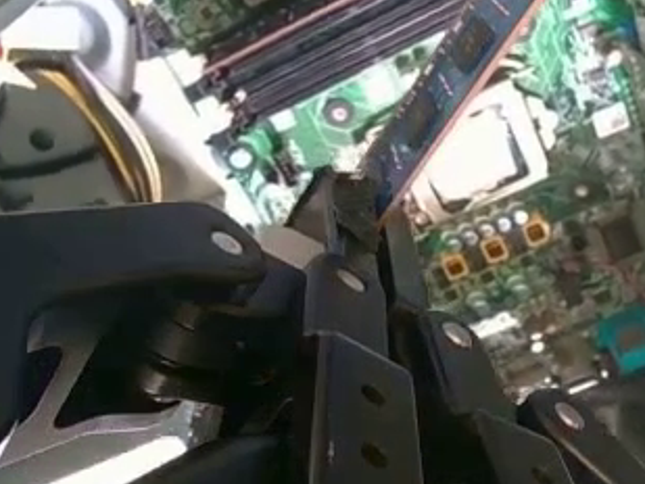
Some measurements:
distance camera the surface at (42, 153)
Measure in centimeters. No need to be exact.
About 34 centimeters.
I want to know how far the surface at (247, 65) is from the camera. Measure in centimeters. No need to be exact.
About 31 centimeters.
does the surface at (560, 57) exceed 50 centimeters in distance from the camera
Nope.
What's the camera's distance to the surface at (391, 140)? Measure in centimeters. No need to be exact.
About 16 centimeters.
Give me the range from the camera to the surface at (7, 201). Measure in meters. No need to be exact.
About 0.35 meters.
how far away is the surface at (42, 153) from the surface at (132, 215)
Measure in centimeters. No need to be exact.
About 26 centimeters.
